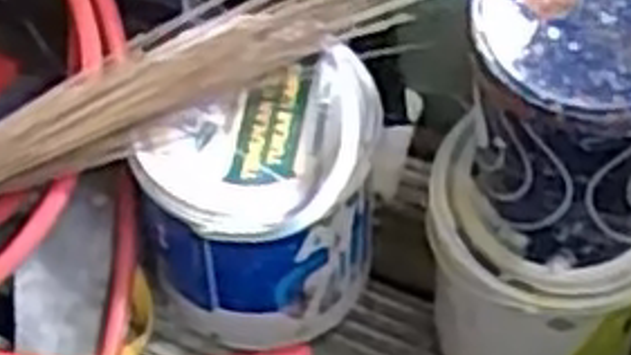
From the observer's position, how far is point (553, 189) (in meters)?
0.88

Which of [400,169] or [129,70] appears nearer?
[129,70]

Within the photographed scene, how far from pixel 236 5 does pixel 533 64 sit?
251 mm

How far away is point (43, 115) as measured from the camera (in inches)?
39.15

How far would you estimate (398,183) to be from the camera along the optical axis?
1179 mm

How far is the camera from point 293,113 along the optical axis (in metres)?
0.97

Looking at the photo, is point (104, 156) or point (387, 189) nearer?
point (104, 156)

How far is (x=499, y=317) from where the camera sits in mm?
970

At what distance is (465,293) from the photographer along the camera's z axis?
96.5 centimetres

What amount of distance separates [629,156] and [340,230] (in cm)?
26.3

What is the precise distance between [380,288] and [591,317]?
24.7cm

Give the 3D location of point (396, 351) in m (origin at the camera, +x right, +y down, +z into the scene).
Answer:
(0.064, 0.137, 1.123)

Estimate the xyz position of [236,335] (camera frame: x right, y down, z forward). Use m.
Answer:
(-0.059, 0.120, 1.087)

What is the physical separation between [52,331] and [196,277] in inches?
4.74

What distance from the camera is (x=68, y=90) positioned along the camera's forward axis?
1007mm

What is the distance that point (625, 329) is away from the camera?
3.123 ft

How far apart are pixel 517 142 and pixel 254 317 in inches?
12.24

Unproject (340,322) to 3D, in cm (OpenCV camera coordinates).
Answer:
(2.0, 11.3, 111.8)

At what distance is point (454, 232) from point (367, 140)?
0.290ft

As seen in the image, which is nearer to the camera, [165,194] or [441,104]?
[165,194]

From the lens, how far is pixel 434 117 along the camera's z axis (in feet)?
3.85
